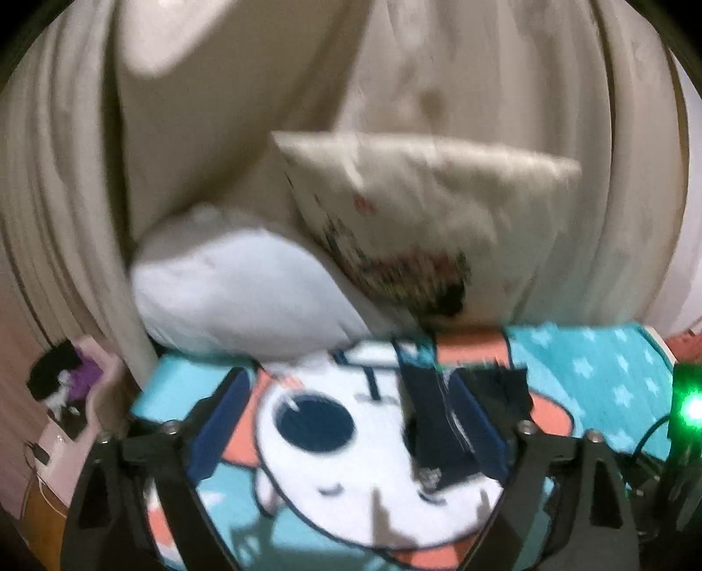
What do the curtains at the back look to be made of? Some kind of fabric
Estimate depth: the spot at (281, 196). Report lengths in millimetres. Number only. 389
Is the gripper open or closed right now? The gripper is open, with its fingers spread well apart.
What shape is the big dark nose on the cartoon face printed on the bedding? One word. Oval
The spot at (175, 409) — depth? Report lengths in millimetres. Number only. 303
Please compute the straight-line distance between the spot @ (443, 422) and the spot at (283, 123). Report lengths in millimetres. Number only. 461
Need depth of the spot at (283, 123) from the camera. Report lengths in millimetres. Number only. 350
